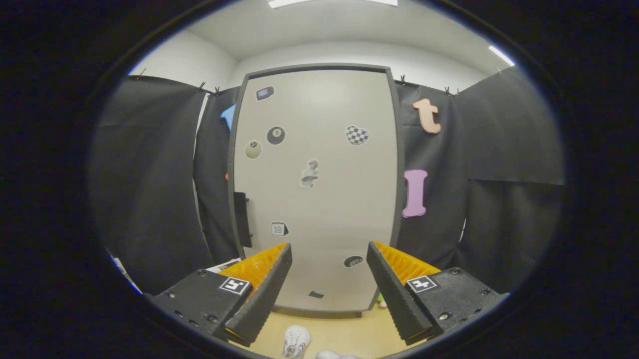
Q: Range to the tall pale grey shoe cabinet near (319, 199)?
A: 13.0 in
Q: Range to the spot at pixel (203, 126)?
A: 33.7 in
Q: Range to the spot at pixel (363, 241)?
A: 13.0 in
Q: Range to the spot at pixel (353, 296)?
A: 13.9 in
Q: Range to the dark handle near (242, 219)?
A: 13.4 in
